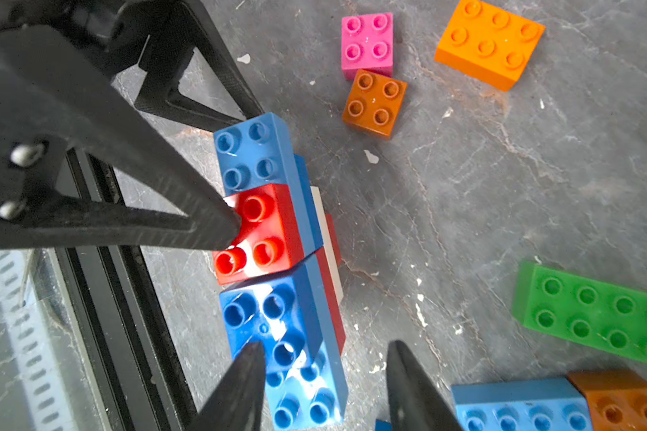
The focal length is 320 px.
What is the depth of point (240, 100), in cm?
17.9
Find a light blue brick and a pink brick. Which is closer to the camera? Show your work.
Light blue brick: at (305, 392), depth ≈ 13.0 cm
Pink brick: at (367, 32), depth ≈ 19.5 cm
Comparison: 13.0 < 19.5
Closer to the camera: light blue brick
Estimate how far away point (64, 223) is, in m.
0.101
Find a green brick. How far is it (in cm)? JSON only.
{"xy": [612, 317], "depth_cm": 15.9}
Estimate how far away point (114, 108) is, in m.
0.088
